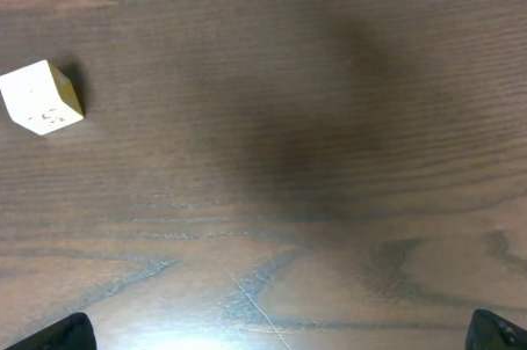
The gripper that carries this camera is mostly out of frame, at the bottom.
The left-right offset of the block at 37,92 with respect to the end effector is 13.9 cm to the left.
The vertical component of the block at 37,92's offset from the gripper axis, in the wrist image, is 4.2 cm up.
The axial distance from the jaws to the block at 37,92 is 15.4 cm.
